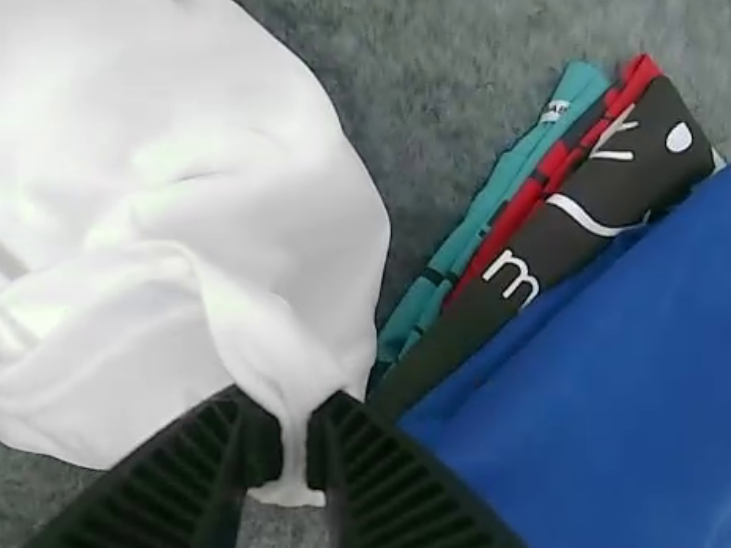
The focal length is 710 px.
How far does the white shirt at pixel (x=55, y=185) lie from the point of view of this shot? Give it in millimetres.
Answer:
About 162 millimetres from the camera.
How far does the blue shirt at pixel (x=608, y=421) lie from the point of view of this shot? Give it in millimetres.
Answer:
About 221 millimetres from the camera.
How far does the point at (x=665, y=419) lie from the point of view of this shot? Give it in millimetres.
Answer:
About 227 millimetres from the camera.
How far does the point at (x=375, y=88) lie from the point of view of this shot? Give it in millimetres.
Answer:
About 257 millimetres from the camera.
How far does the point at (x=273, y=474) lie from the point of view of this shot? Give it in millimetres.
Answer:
About 125 millimetres from the camera.
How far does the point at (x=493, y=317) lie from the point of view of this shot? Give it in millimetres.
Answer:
About 230 millimetres from the camera.
